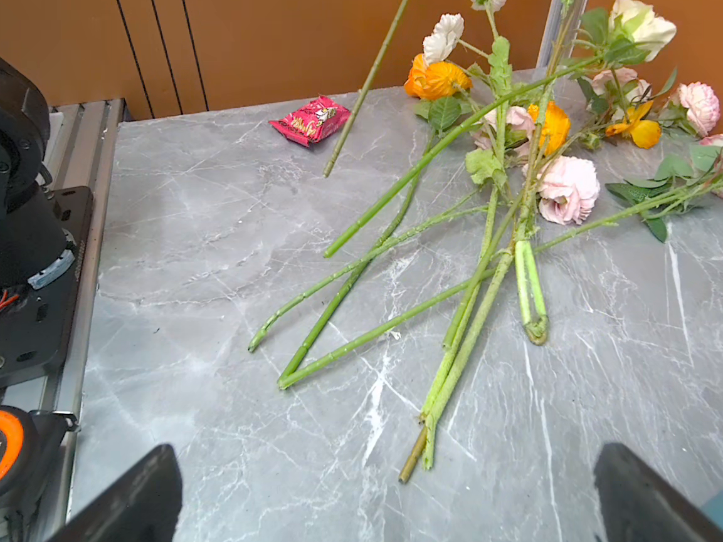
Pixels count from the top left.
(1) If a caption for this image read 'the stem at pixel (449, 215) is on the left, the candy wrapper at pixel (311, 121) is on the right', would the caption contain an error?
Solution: yes
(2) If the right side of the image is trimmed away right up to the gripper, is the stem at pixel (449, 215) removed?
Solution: yes
